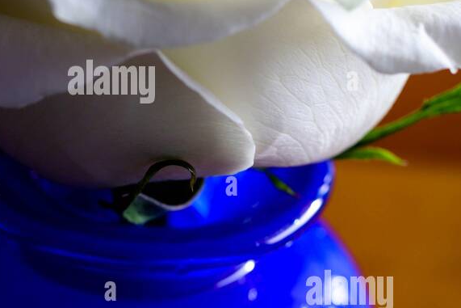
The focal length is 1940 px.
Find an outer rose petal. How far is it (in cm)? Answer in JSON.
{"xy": [293, 86], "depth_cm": 28.2}
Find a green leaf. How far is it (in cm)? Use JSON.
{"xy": [372, 154], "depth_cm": 33.0}
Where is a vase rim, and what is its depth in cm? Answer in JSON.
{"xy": [124, 241], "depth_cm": 31.6}
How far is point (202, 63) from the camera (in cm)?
28.0
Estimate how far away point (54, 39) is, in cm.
27.0
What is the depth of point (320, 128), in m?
0.289
